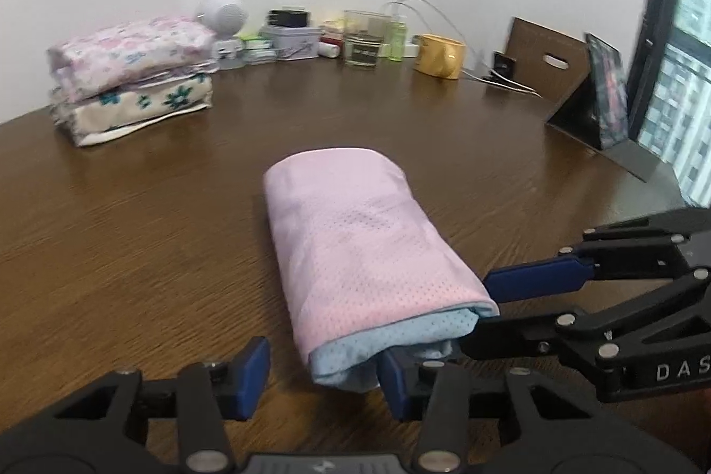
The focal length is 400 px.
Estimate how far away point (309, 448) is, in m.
0.145
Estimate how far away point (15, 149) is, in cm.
33.6
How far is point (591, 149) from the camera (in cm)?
51.0
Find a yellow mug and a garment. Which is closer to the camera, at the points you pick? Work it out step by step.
Yellow mug: pixel (441, 54), depth ≈ 66.4 cm
Garment: pixel (370, 277), depth ≈ 16.2 cm
Compare the depths: 16.2 < 66.4
Closer to the camera: garment
